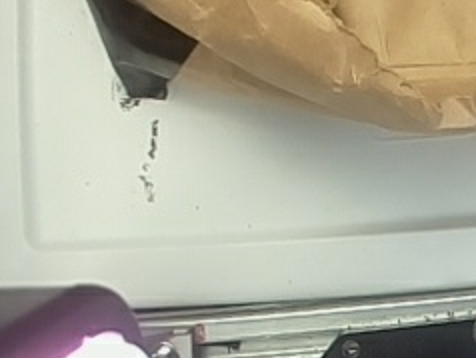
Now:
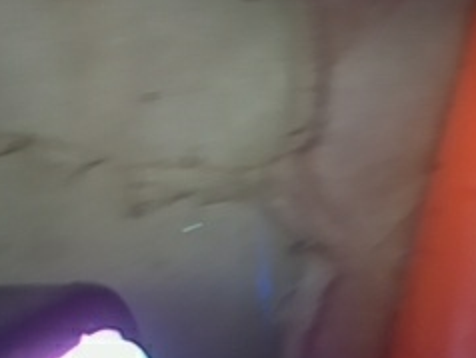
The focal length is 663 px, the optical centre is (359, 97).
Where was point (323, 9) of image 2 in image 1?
out of view
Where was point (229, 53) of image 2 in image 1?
out of view
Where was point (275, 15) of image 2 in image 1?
out of view
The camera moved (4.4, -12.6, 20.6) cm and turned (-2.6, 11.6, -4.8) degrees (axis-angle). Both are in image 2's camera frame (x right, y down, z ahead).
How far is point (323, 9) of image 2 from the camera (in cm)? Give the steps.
In image 1: out of view, so can't triangulate
Estimated depth ≈ 10.6 cm
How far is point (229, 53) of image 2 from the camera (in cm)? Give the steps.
In image 1: out of view, so can't triangulate
Estimated depth ≈ 10.4 cm
